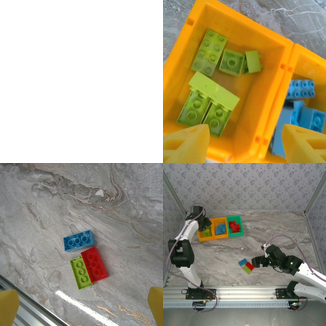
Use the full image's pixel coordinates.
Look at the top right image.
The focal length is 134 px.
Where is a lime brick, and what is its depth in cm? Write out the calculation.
Position in the image: (214, 91)
Edge pixels: (191, 78), (235, 105)
Apparent size = sqrt((235 - 191)**2 + (105 - 78)**2) = 52 px
Physical size ~ 6.4 cm
Depth = focal length * physical size / apparent size = 134 * 6.4 / 52 = 16.5 cm
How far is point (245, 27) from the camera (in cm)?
15.2
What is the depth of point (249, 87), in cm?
22.3
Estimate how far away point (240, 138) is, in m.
0.177
